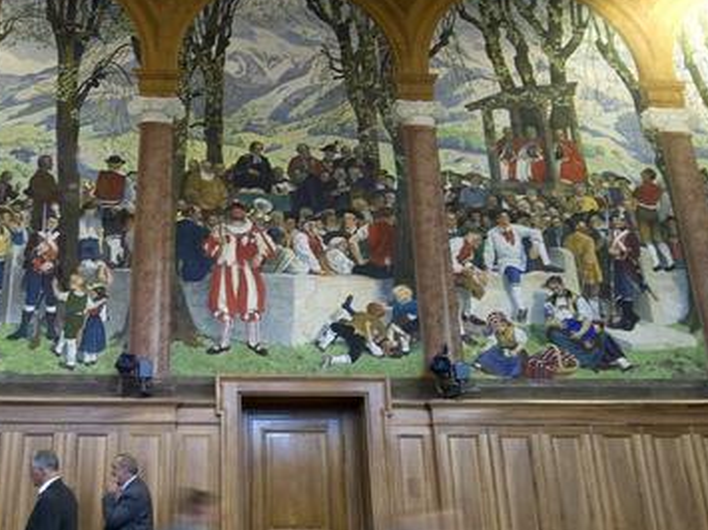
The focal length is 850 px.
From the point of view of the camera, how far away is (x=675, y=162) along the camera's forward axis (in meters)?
9.84

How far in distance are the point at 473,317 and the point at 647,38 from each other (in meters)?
4.28

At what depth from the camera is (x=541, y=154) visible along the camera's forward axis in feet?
31.9

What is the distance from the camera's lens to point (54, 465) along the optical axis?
5.26 metres

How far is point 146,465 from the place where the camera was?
7.54 meters

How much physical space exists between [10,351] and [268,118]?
3.71 meters

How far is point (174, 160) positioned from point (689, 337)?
5637 mm

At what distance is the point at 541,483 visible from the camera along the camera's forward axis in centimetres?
801

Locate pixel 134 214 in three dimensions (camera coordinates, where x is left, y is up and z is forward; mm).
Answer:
(2267, 525, 8700)

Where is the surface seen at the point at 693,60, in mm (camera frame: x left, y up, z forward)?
(-3981, 2403, 10525)

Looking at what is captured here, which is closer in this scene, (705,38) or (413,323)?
(413,323)

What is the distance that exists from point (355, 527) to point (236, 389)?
1.71 metres

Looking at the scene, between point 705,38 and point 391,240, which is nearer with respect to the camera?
point 391,240

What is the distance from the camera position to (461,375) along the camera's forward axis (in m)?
8.25

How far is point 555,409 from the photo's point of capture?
27.1ft

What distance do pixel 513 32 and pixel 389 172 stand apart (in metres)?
2.50

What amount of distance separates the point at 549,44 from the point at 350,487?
5.71 metres

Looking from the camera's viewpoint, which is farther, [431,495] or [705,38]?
[705,38]

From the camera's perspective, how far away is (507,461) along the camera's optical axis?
8.04 meters

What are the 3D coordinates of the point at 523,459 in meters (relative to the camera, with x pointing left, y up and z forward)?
(-1.58, -1.82, 8.07)

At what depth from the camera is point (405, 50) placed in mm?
9976
